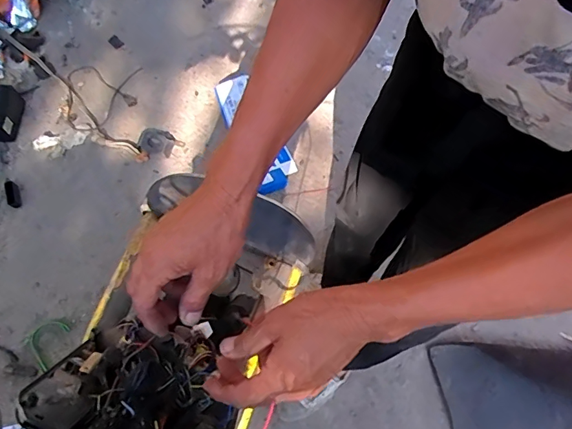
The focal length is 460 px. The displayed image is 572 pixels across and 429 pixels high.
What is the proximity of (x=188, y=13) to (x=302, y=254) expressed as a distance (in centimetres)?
115.3

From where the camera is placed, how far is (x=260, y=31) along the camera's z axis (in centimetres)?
156.6

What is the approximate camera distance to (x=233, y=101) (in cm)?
138.1

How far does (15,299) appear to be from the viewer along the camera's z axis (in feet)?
3.658

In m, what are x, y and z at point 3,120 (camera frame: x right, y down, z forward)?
(-0.792, -0.264, 1.235)

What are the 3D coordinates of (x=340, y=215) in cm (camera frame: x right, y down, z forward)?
(11.2, 0.2, 97.2)

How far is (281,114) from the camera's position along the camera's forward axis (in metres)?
0.387

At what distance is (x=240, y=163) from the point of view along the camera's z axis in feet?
1.265

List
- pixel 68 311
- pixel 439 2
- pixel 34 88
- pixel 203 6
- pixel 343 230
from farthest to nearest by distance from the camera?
pixel 203 6 > pixel 34 88 > pixel 68 311 > pixel 343 230 > pixel 439 2

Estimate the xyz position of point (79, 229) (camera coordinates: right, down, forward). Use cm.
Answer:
(-55.9, 4.1, 120.5)

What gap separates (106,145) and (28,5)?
0.544m

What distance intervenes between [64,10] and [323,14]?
4.523 ft

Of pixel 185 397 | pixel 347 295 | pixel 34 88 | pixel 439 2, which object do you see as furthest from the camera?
pixel 34 88

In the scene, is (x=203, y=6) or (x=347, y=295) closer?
(x=347, y=295)

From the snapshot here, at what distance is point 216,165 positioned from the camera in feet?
1.317

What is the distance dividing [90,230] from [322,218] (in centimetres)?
65.3

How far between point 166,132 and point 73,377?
96.8cm

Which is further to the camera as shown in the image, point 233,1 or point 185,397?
point 233,1

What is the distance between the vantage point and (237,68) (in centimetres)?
150.5

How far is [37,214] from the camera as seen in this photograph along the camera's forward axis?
3.915 ft

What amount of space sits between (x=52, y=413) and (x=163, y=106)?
1.121 m

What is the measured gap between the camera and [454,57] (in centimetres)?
34.2

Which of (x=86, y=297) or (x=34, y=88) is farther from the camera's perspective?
(x=34, y=88)
